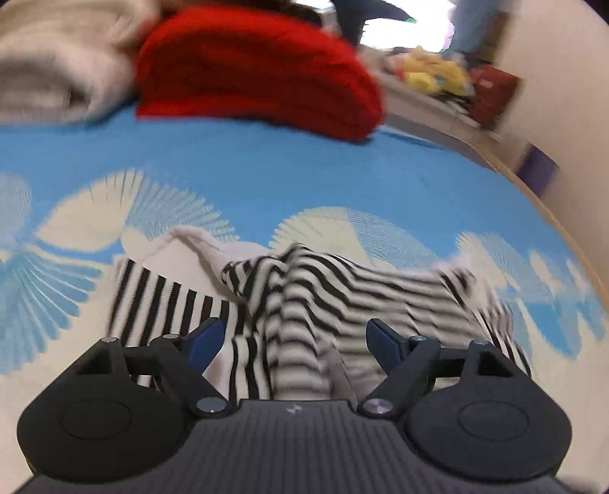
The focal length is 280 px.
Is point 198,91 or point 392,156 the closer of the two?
point 198,91

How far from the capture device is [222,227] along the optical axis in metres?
0.327

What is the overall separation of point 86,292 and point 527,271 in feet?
2.428

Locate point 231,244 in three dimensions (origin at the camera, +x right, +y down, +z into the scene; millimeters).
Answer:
(-69, -8, 298)

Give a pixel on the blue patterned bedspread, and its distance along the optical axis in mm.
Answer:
(267,167), 456 mm

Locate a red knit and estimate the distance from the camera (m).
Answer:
(251, 72), 0.485 m

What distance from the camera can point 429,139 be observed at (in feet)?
3.054

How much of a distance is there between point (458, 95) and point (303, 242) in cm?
137.5

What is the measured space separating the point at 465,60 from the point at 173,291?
200.6 cm

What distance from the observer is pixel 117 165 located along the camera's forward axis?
36.2 centimetres

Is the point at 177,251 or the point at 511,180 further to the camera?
the point at 511,180

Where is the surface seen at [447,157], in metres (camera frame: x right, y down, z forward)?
(0.523, -0.330, 0.844)

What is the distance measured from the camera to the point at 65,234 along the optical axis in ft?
0.807

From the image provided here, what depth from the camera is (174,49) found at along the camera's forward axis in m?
0.410

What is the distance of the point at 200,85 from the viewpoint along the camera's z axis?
0.493 metres

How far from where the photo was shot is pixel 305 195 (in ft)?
1.388

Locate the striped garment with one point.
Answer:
[343, 289]

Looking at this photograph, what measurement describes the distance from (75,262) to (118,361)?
0.762 ft

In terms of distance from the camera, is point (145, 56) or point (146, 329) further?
point (145, 56)

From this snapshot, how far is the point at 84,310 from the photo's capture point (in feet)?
0.655
